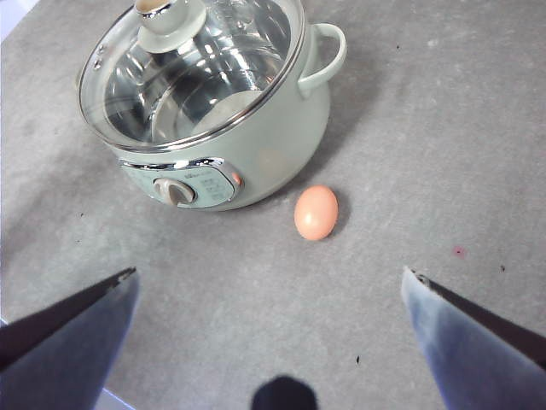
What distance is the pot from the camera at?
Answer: 49.3 centimetres
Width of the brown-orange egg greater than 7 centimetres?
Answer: No
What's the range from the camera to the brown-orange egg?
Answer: 37.3 centimetres
